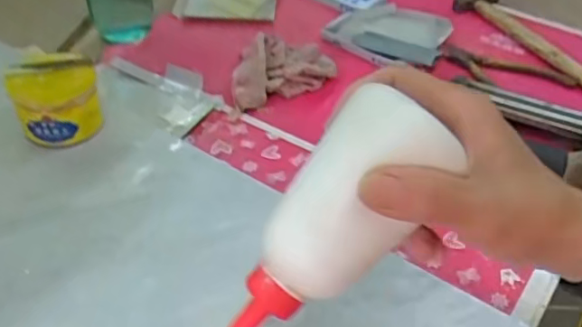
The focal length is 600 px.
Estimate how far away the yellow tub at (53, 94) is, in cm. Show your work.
Edges: (7, 94), (99, 95)
Real span ≈ 8.8 cm
Span in the image = √((99 - 7)² + (95 - 94)²) = 92 px
Depth = focal length × real span / span in the image = 600 × 8.8 / 92 = 57.4 cm
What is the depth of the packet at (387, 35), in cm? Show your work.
Edges: (325, 25), (439, 54)
Real span ≈ 15.1 cm
Span in the image = √((439 - 325)² + (54 - 25)²) = 118 px
Depth = focal length × real span / span in the image = 600 × 15.1 / 118 = 76.8 cm
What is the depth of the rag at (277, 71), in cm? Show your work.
Edges: (229, 114), (336, 74)
Real span ≈ 13.5 cm
Span in the image = √((336 - 229)² + (114 - 74)²) = 114 px
Depth = focal length × real span / span in the image = 600 × 13.5 / 114 = 71.1 cm
